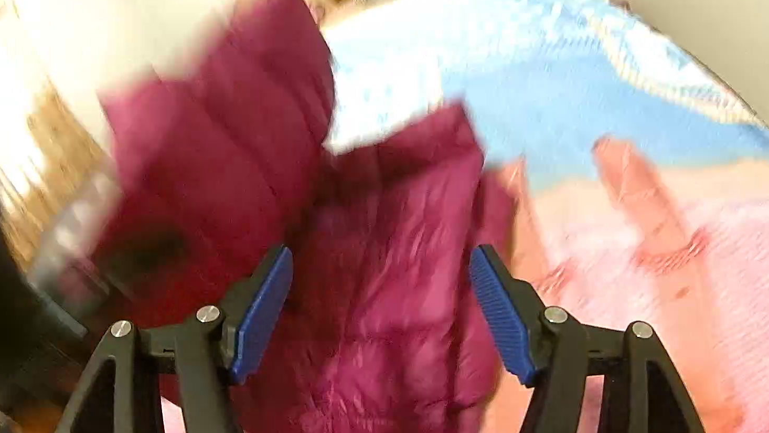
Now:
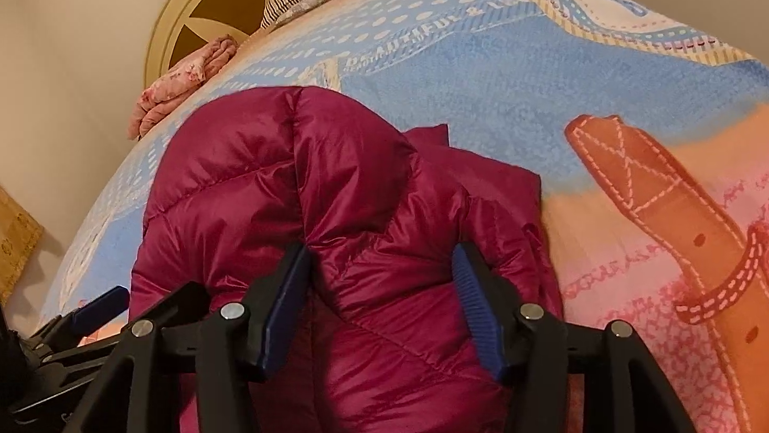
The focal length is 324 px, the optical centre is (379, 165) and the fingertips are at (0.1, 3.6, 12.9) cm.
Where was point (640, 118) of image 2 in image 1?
[646, 146]
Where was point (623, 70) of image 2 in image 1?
[648, 111]
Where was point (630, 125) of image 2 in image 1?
[637, 148]
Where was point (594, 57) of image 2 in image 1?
[630, 97]
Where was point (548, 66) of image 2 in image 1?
[595, 96]
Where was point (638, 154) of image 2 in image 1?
[635, 168]
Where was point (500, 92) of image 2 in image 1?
[558, 109]
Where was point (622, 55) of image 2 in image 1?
[651, 99]
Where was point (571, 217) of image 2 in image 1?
[579, 196]
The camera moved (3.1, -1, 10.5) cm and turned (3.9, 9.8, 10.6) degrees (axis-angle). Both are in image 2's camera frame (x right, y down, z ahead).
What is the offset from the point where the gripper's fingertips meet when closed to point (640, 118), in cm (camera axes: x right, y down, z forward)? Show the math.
Match in image 1: (646, 146)
Lens distortion: too large to triangulate
Depth ≈ 15.4 cm
Right of the camera ≈ 16.6 cm
Down from the camera ≈ -2.9 cm
From the fingertips = (right, down, depth) - fingertips = (16.6, -2.9, 15.4) - (0.1, 3.6, 12.9) = (16.5, -6.5, 2.5) cm
Is that point where the fingertips would close? no
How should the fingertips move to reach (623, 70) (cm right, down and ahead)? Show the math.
Match in image 1: (648, 111)
Lens distortion: too large to triangulate
Depth ≈ 19.0 cm
Right of the camera ≈ 19.0 cm
Down from the camera ≈ -7.3 cm
From the fingertips = (right, down, depth) - fingertips = (19.0, -7.3, 19.0) - (0.1, 3.6, 12.9) = (18.9, -10.9, 6.1) cm
Is that point where the fingertips would close? no
